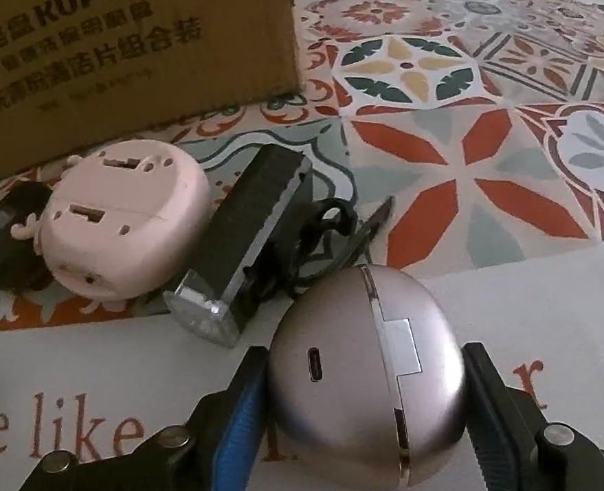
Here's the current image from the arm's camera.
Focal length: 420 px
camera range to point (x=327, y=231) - 14.8 cm.
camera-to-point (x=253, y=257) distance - 12.6 cm.
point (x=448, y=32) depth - 26.0 cm.
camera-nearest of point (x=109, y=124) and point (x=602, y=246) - Point (x=602, y=246).
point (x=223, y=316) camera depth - 11.9 cm.
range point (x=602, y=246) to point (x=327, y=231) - 10.9 cm.
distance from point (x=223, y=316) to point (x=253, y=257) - 2.0 cm.
